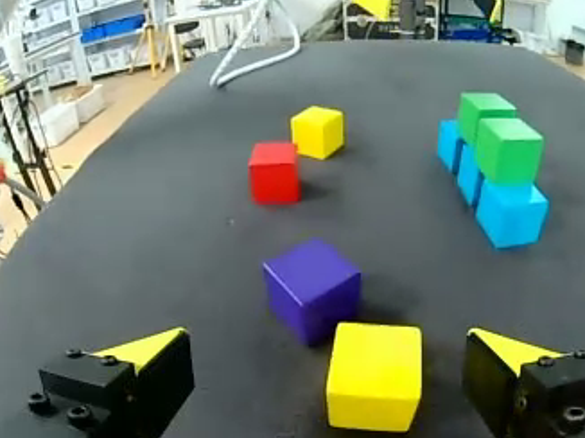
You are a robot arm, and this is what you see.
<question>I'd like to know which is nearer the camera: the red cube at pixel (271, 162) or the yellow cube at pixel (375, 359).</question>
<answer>the yellow cube</answer>
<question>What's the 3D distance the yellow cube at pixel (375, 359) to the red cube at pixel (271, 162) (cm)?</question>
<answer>14.8 cm</answer>
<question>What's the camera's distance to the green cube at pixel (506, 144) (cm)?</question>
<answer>18.9 cm</answer>
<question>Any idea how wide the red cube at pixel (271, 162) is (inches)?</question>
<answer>1.2 in</answer>
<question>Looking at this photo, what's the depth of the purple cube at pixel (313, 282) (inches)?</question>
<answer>5.8 in</answer>
